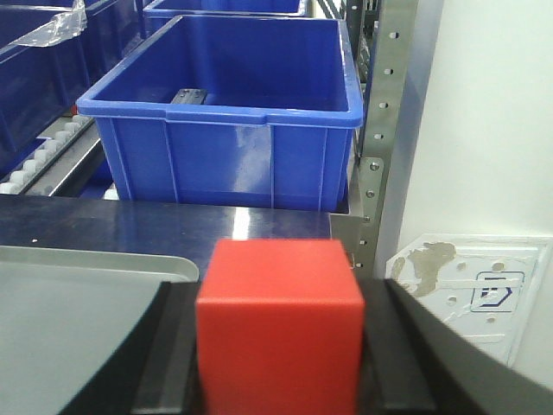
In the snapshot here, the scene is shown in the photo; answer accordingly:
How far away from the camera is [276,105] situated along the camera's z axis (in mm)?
935

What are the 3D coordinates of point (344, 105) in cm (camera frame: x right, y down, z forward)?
(9.2, -11.8, 57.9)

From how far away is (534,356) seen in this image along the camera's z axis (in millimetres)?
948

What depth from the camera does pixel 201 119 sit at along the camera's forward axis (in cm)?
51.3

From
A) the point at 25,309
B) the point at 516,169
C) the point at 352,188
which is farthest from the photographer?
the point at 516,169

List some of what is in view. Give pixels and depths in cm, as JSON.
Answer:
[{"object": "white wall", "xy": [492, 129], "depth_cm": 72.8}, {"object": "blue bin", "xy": [229, 112], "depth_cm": 51.2}, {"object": "red block", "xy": [278, 324], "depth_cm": 8.1}, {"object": "perforated metal shelf post", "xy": [384, 112], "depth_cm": 64.8}]

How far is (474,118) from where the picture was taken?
72.1 cm

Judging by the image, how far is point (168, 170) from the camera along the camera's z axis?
57.2 centimetres

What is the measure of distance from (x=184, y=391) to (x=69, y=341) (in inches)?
13.36

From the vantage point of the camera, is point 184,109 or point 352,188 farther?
point 352,188

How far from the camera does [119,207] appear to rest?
22.41 inches

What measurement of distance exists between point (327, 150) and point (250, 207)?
132 mm

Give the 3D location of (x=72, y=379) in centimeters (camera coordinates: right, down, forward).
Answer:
(-15.6, 14.2, 33.1)

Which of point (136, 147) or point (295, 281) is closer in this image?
point (295, 281)

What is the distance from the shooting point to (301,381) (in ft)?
0.28

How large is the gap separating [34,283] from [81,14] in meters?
0.55

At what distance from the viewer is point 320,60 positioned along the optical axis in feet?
2.96

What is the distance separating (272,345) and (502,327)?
3.227 ft
